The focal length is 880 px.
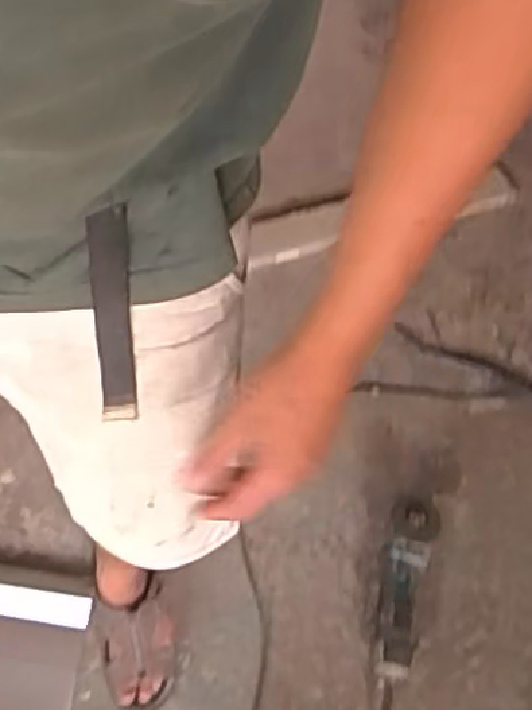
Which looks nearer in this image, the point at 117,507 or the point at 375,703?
the point at 117,507

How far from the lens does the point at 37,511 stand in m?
1.349

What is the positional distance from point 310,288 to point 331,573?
0.586 meters

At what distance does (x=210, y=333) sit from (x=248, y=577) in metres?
0.863

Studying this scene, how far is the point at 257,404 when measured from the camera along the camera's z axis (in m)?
0.550

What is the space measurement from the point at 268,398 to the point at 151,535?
0.281m

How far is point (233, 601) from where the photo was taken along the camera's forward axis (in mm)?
1363

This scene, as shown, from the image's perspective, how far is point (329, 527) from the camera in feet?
4.728

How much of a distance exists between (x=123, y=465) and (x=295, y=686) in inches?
30.98

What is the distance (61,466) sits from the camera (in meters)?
0.745

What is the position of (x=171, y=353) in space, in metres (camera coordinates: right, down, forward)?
(-0.065, 0.000, 0.593)

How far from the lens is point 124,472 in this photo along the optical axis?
68.0 centimetres

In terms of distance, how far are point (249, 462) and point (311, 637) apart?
0.882 metres

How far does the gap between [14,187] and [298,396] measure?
0.228 m

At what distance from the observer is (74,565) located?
1305mm

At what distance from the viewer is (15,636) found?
49.70 inches

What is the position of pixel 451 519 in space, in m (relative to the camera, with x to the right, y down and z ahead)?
(0.302, 0.276, 1.500)

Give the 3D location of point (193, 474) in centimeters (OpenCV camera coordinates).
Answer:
(-5.0, 8.1, 58.4)

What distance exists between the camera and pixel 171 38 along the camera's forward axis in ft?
1.075
